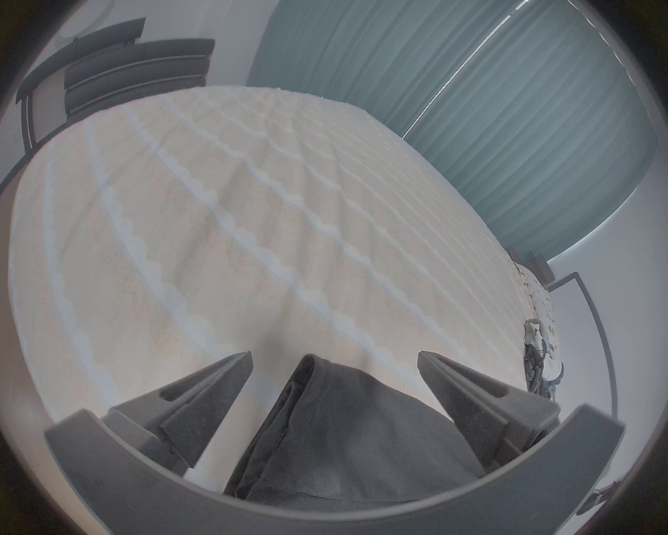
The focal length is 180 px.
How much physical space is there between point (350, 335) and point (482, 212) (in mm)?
1641

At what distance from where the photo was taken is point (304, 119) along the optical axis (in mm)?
354

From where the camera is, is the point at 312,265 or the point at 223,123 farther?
the point at 223,123

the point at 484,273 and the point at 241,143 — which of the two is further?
the point at 484,273

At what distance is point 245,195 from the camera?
0.170 metres

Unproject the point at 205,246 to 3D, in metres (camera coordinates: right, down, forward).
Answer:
(-0.104, -0.017, 0.126)

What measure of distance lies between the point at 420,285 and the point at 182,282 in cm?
26.4

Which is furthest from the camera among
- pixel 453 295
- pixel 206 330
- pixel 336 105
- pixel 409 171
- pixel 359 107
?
pixel 359 107

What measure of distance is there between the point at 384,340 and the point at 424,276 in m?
0.135

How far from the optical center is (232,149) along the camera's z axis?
0.639 feet

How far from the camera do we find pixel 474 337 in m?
0.251

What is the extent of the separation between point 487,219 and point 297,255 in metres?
1.687

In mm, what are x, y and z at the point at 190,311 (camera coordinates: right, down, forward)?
(-97, 30, 101)

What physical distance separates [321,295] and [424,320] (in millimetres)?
140

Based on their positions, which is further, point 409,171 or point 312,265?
point 409,171

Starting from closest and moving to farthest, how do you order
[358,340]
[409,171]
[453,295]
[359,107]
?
[358,340] < [453,295] < [409,171] < [359,107]

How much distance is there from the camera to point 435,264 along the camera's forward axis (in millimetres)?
289

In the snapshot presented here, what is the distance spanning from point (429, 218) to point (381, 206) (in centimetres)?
16.7

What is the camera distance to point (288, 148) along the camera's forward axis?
9.88 inches

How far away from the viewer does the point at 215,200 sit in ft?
0.487

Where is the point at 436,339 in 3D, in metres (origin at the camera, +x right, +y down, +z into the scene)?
(0.131, 0.091, 0.201)

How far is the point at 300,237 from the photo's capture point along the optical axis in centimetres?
17.6

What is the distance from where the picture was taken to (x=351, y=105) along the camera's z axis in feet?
2.647
